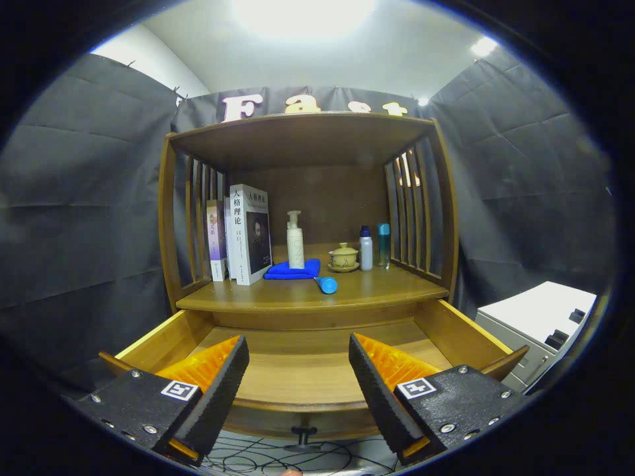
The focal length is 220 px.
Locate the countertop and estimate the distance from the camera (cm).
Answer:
(370, 285), 44.0 cm

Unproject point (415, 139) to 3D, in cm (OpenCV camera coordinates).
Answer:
(23.0, -26.0, 41.2)

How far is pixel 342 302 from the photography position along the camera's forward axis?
13.99 inches

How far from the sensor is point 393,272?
0.538m

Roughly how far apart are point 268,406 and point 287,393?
0.041 metres

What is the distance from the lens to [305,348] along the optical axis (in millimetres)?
369

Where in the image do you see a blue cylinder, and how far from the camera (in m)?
(326, 285), 0.399 m

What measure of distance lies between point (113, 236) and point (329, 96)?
5.060 feet

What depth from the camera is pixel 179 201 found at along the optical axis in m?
0.918

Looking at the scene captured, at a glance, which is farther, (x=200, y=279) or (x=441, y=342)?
(x=200, y=279)

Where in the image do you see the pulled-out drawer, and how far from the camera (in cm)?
(304,370), 30.2 cm

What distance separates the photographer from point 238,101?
1068 mm

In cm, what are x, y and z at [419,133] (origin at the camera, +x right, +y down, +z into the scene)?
(22.6, -25.9, 38.1)

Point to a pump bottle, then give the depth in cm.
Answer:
(295, 241), 58.6 cm

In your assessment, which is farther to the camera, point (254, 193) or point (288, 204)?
point (288, 204)

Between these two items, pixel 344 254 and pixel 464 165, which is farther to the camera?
pixel 464 165

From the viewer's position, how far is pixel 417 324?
419 mm

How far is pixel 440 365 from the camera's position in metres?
0.264

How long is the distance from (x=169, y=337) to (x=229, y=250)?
29.9 cm

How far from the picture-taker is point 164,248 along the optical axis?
0.326 m

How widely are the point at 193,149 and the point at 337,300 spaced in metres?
0.480

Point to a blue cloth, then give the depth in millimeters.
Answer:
(282, 271), 543 millimeters

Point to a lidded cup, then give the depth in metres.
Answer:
(343, 257), 0.568 metres
